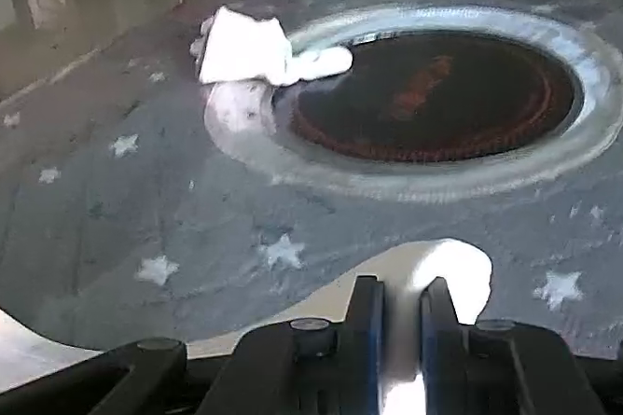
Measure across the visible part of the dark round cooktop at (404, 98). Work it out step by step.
True size ≈ 22.7 cm
Edges: (273, 106), (578, 88)
Apparent size = √((578 − 273)² + (106 − 88)²) = 306 px
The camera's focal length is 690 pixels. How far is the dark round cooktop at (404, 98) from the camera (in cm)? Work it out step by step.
Depth = focal length × true size ÷ apparent size = 690 × 22.7 ÷ 306 = 51.2 cm
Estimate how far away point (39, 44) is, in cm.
265.9
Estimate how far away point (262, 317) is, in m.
0.314
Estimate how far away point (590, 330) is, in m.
0.292
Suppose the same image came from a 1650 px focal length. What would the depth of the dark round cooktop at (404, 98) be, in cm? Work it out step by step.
Depth = focal length × true size ÷ apparent size = 1650 × 22.7 ÷ 306 = 122.4 cm
